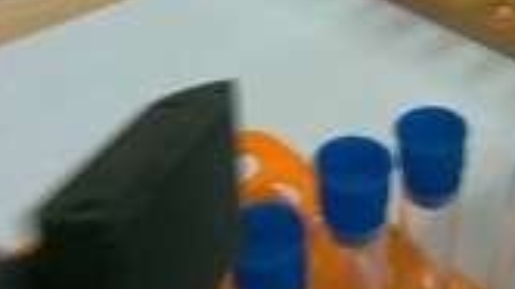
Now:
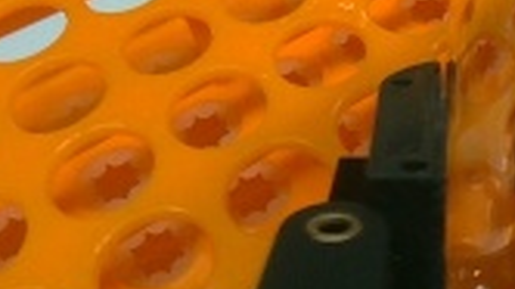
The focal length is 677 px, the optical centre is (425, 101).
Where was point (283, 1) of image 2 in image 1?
out of view
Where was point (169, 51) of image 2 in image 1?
out of view
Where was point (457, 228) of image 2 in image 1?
out of view
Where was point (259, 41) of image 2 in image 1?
out of view
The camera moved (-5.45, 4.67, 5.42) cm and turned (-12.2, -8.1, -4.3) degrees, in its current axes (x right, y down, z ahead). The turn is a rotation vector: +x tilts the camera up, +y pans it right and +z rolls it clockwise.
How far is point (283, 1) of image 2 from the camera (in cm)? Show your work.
Same point in image 1: out of view, so can't triangulate
Depth by eye ~ 15.1 cm
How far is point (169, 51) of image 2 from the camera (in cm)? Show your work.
Same point in image 1: out of view, so can't triangulate
Depth by eye ~ 14.2 cm
